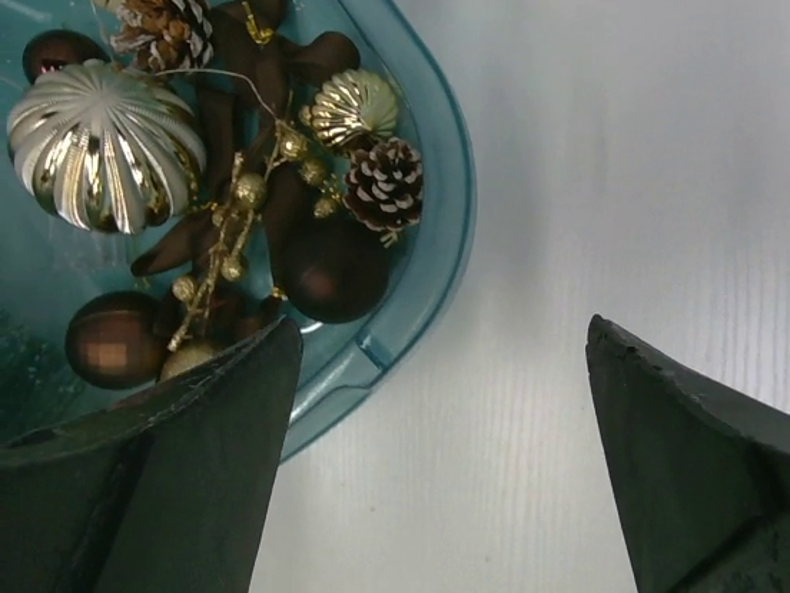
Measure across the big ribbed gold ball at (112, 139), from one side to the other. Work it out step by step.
True span ≈ 6.7 cm
Edge pixels: (60, 217), (149, 84)
Span in the image = √((149 - 60)² + (217 - 84)²) = 160 px
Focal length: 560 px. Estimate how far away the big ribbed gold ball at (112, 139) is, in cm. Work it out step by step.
Distance = focal length × true span / span in the image = 560 × 6.7 / 160 = 23.4 cm
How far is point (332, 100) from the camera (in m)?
0.235
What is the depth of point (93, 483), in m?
0.061
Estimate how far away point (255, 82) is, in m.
0.251
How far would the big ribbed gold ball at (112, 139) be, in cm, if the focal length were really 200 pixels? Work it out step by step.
Distance = focal length × true span / span in the image = 200 × 6.7 / 160 = 8.4 cm
